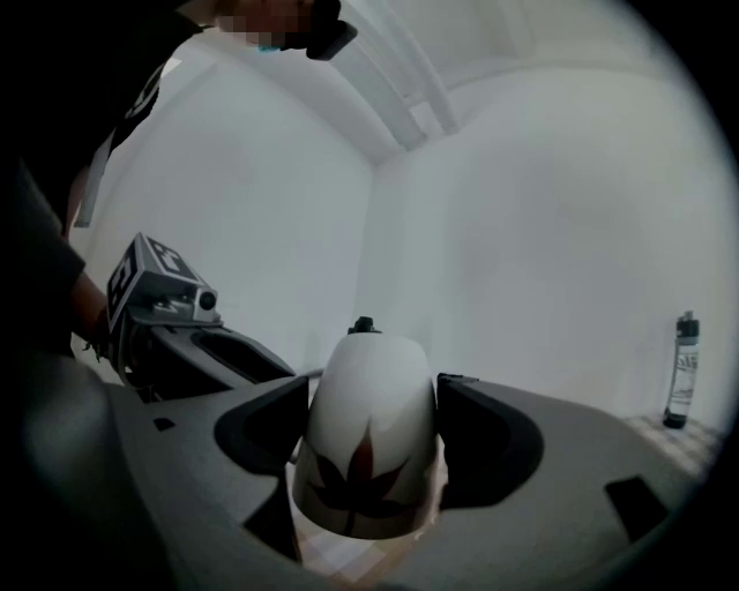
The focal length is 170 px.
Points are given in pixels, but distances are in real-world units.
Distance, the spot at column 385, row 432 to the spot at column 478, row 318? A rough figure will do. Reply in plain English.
Straight line: 51 cm.

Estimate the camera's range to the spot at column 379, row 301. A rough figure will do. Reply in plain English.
71 cm.

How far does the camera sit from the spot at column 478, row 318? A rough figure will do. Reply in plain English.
Estimated at 47 cm.

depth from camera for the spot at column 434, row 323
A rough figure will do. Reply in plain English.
Depth: 55 cm.

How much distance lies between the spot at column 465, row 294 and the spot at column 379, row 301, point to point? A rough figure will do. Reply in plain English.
34 cm or so.

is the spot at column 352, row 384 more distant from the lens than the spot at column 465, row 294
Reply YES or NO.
NO.

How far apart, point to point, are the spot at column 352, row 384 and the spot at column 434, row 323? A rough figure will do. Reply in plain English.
Looks like 53 cm.

